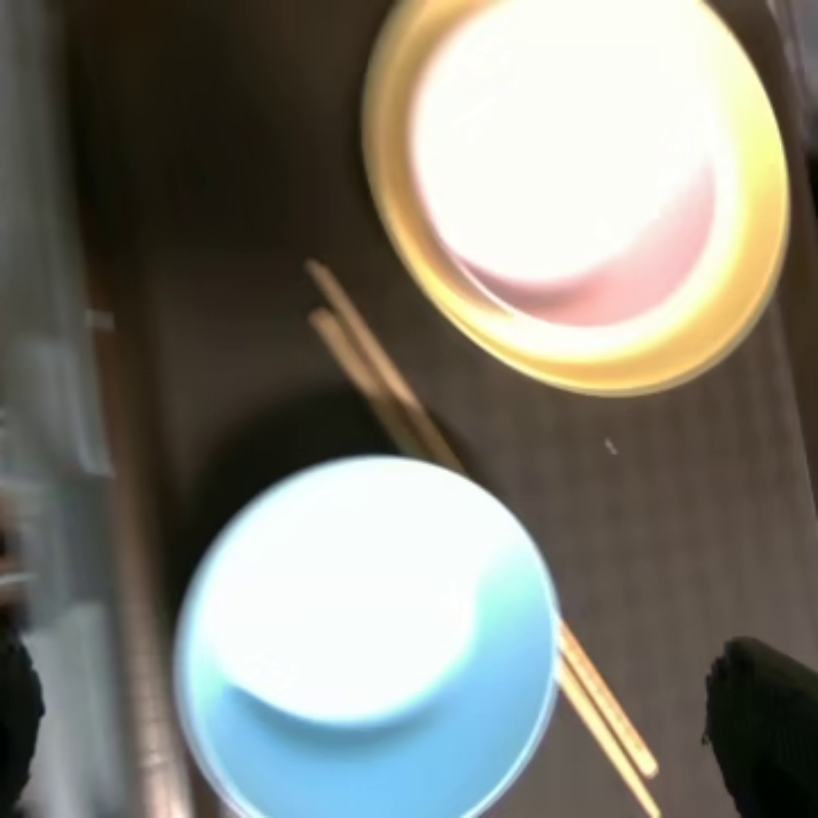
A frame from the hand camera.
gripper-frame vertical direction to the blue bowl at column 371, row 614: down
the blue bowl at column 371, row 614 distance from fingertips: 7.1 inches
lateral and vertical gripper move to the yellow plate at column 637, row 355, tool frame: 4.3 inches to the right, 1.6 inches down
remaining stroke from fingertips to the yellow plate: 8.4 inches
